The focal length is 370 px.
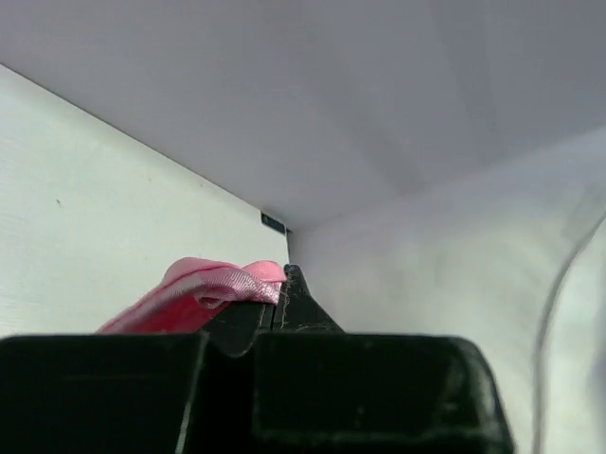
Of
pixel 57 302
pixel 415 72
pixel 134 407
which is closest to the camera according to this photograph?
pixel 134 407

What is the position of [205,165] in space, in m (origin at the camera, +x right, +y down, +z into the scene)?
(-0.181, -0.132, 0.748)

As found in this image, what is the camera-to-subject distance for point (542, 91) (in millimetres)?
647

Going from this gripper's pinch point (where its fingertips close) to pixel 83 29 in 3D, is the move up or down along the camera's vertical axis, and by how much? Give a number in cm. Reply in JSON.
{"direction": "up", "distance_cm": 26.9}

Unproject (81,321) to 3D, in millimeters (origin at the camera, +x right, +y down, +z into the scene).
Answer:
(-280, 119, 483)

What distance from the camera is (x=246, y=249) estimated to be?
0.847 metres

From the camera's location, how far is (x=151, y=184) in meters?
0.657

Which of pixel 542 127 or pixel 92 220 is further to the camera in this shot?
pixel 542 127

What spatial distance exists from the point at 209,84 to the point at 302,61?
0.144 meters

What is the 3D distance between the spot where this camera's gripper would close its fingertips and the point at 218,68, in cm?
47.5

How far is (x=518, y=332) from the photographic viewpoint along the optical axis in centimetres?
72.6

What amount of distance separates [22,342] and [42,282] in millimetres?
512

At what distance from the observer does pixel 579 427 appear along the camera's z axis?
63.1 centimetres

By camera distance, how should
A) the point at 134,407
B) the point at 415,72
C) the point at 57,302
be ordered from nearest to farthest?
1. the point at 134,407
2. the point at 57,302
3. the point at 415,72

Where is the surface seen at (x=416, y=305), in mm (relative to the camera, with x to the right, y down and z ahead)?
(277, 171, 854)

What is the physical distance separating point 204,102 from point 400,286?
1.952ft

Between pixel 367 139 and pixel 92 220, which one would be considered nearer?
pixel 92 220

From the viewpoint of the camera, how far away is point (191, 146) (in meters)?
0.690

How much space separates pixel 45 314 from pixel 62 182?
0.185 meters

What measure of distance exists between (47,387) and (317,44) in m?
0.560

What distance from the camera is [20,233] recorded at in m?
0.450

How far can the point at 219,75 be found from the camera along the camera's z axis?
54.8 centimetres

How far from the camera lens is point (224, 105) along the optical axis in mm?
604

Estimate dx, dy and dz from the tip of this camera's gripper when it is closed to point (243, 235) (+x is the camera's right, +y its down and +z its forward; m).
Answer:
(-0.113, -0.004, 0.702)

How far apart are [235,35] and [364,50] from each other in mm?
184

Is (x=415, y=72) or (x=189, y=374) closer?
(x=189, y=374)

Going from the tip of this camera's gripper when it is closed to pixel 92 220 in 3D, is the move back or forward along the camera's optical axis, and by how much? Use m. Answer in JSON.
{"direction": "forward", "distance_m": 0.388}
